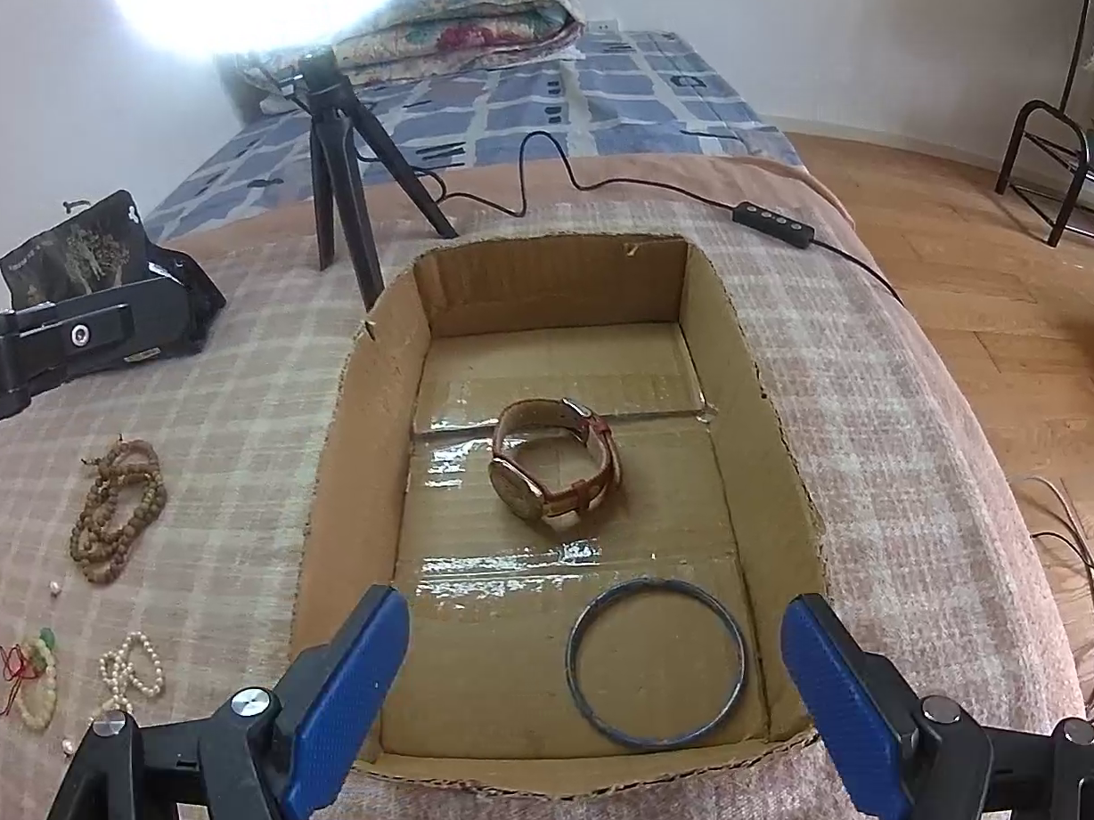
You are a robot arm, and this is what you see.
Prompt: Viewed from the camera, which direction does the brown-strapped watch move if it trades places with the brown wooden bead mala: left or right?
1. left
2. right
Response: 1

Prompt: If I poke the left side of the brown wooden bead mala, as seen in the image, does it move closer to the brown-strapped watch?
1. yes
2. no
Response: 1

